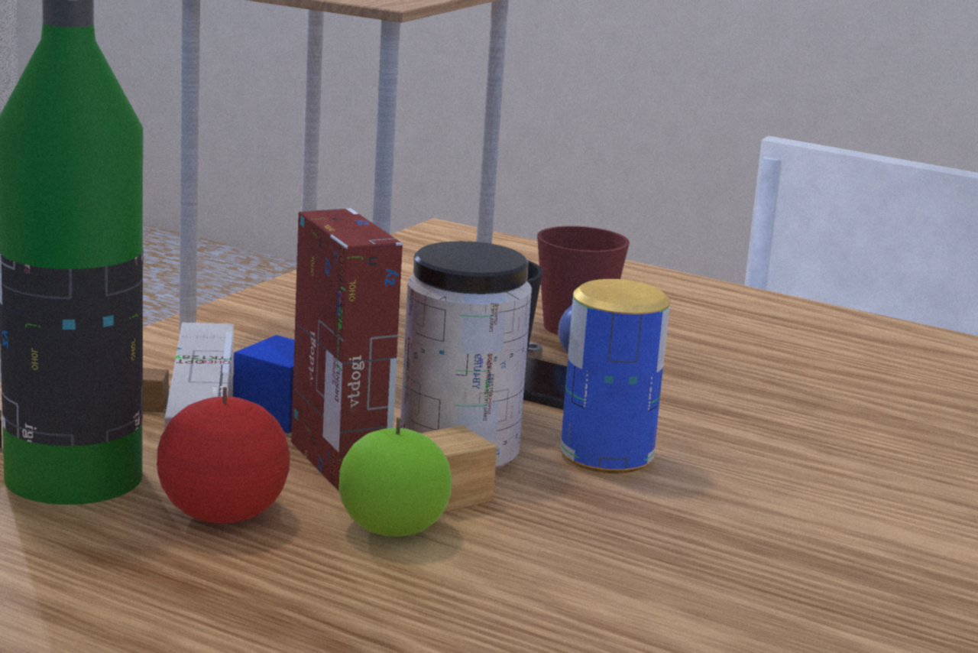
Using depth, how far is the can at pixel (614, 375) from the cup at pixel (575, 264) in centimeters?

28 cm

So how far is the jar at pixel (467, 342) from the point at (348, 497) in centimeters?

14 cm

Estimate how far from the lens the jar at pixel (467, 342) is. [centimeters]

114 cm

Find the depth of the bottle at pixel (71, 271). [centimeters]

104 cm

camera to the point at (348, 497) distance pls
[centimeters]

106 cm

